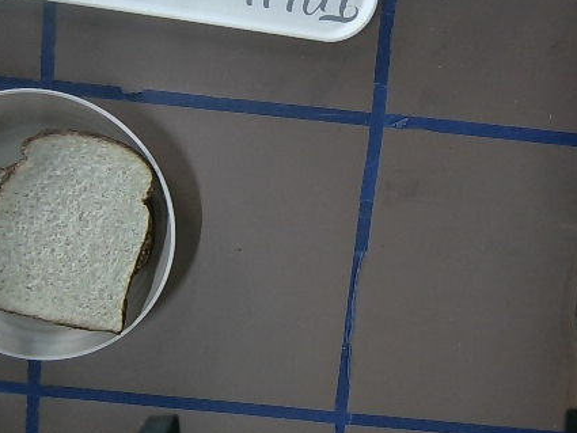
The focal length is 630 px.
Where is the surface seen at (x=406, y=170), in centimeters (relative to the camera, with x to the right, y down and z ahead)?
(8.8, -3.5, 46.9)

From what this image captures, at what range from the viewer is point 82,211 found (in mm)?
437

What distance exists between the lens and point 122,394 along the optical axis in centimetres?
50.9

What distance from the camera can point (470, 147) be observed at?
1.520 ft

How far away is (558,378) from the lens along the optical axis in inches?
19.33

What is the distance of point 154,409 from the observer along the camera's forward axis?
0.510 m

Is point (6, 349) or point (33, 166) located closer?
point (33, 166)

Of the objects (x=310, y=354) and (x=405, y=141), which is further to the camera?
(x=310, y=354)

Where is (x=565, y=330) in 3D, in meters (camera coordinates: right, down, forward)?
(0.216, 0.089, 0.484)

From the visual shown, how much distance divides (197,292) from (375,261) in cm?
13.9

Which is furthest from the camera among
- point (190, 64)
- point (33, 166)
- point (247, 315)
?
point (247, 315)

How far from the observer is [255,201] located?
47.7 cm

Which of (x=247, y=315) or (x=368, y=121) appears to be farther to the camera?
(x=247, y=315)

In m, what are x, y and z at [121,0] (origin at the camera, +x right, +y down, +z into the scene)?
(-0.119, -0.154, 0.452)

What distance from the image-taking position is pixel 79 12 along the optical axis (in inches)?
18.05

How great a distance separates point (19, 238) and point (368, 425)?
296 mm

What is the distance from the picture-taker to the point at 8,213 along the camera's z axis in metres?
0.429

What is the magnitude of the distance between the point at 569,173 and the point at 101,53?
35.7 cm

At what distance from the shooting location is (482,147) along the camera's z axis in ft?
1.519

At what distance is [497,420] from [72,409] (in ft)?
1.106

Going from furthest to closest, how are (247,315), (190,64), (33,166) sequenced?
(247,315), (190,64), (33,166)

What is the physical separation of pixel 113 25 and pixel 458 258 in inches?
12.13

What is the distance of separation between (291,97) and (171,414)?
0.874 ft
